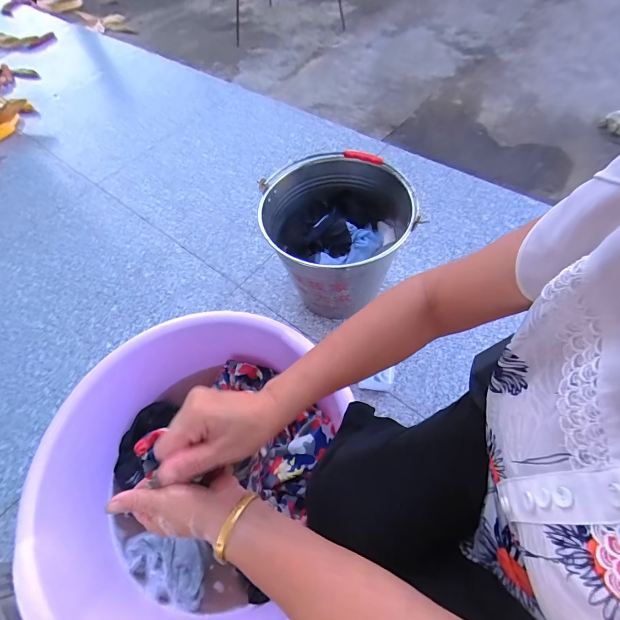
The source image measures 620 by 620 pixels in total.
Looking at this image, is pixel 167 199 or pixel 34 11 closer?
pixel 167 199

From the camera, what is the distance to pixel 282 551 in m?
0.291

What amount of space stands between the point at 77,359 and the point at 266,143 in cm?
95.1

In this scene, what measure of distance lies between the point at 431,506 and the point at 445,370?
1.429ft

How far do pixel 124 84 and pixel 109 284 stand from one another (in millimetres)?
1123

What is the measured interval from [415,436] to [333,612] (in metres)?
0.218

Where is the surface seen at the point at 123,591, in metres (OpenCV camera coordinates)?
(-0.317, 0.477, 0.581)

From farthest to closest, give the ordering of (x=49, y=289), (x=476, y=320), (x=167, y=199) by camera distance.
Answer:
(x=167, y=199) → (x=49, y=289) → (x=476, y=320)

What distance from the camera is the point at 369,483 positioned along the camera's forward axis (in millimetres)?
425

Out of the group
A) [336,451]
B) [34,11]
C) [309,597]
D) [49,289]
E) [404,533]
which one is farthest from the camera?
[34,11]

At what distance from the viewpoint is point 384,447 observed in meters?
0.434

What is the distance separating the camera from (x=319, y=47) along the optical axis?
66.54 inches

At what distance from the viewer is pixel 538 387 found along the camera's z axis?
264 millimetres

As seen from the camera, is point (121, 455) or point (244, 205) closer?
point (121, 455)

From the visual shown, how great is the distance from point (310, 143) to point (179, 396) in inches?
38.99

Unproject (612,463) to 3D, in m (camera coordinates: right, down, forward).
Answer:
(0.184, 0.094, 0.210)

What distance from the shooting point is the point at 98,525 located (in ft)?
2.084

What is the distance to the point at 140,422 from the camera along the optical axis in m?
0.747

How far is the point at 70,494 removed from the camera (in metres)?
0.612

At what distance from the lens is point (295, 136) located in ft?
4.138

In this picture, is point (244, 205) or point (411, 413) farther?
point (244, 205)

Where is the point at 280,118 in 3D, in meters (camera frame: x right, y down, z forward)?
(-0.115, -0.744, 1.328)

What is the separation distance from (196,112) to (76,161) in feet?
1.640
